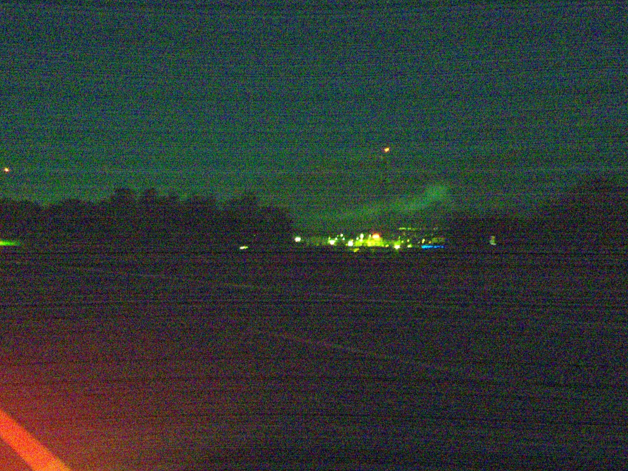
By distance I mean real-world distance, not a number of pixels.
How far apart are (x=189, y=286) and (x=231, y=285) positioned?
4.55 feet

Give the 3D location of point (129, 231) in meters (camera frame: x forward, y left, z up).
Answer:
(58.98, 26.94, 0.57)

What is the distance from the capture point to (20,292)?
11675mm

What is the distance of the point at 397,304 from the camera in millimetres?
9627

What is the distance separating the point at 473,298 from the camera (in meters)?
10.1

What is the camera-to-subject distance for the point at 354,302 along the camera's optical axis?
9.79 metres

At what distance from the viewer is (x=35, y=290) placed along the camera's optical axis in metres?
12.3

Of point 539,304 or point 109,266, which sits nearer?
point 539,304

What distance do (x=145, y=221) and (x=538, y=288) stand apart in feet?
195

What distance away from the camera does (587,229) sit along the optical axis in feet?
98.2

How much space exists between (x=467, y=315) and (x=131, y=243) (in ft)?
194

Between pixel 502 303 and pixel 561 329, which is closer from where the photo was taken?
pixel 561 329

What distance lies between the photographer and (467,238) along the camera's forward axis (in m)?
36.0

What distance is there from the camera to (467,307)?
9.29 m

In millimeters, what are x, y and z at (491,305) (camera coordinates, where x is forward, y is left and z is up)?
(9792, -3917, -1502)

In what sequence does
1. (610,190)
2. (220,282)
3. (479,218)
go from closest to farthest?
1. (220,282)
2. (610,190)
3. (479,218)

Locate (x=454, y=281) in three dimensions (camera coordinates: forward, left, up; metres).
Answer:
(10.47, -3.33, -1.08)

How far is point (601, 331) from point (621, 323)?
1.03 metres

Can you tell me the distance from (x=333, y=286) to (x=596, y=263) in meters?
18.2

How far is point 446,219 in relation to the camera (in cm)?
3945

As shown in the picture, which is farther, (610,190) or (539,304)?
(610,190)

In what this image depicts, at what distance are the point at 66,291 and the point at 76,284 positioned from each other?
6.28 feet

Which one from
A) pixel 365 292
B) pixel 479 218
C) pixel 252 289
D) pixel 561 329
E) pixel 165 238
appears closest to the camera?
pixel 561 329
